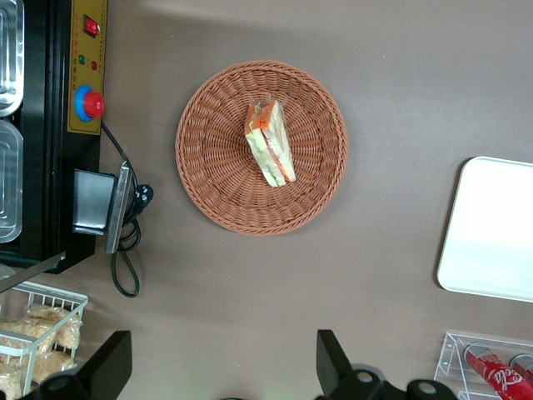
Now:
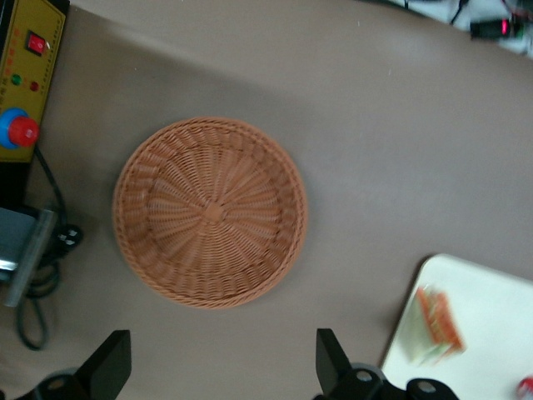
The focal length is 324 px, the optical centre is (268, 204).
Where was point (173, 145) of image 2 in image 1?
[217, 95]
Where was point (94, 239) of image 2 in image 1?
[162, 194]
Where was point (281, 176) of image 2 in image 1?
[317, 105]
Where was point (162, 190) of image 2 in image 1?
[213, 139]
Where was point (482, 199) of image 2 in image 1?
[514, 95]
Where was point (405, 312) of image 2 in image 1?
[452, 216]
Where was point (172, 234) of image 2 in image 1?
[229, 177]
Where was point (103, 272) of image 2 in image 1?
[175, 221]
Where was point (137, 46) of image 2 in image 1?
[170, 14]
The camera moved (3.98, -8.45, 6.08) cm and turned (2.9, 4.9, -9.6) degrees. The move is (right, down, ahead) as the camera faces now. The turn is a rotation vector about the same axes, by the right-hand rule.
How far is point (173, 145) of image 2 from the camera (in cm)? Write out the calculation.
In image 1: (217, 95)
Lens distortion: small
With the camera's turn undone = (217, 95) rotated by (-2.9, -4.9, 9.6) degrees = (207, 102)
Disparity in y = 102 - 145 = -43 px
Pixels from centre = 102 - 204 = -102 px
Depth = (focal length * move down - pixels from centre * move ahead) / disparity = (324 * (-8.45) - (-102) * 6.08) / (-43) = (-2737.8 - (-620.16)) / (-43) = -2117.64 / (-43) = 49.2 cm
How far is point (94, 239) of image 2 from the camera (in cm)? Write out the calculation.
In image 1: (162, 194)
Lens distortion: small
With the camera's turn undone = (162, 194) rotated by (-2.9, -4.9, 9.6) degrees = (133, 190)
Disparity in y = 190 - 239 = -49 px
Pixels from centre = 190 - 204 = -14 px
Depth = (focal length * move down - pixels from centre * move ahead) / disparity = (324 * (-8.45) - (-14) * 6.08) / (-49) = (-2737.8 - (-85.12)) / (-49) = -2652.68 / (-49) = 54.1 cm
